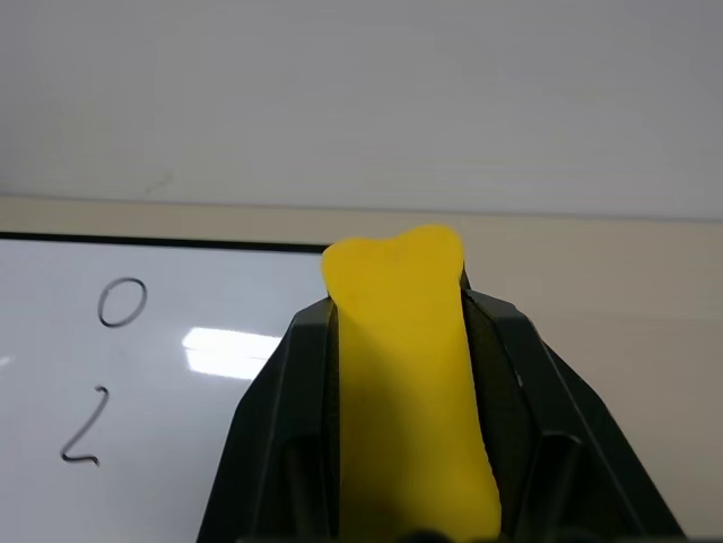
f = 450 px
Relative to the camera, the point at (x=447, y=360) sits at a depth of 8.7 cm.
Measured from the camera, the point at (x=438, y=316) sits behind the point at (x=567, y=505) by 3.0 cm.
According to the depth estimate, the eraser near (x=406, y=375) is 8.6 cm from the camera.
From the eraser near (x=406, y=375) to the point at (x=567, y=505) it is 3.4 cm.
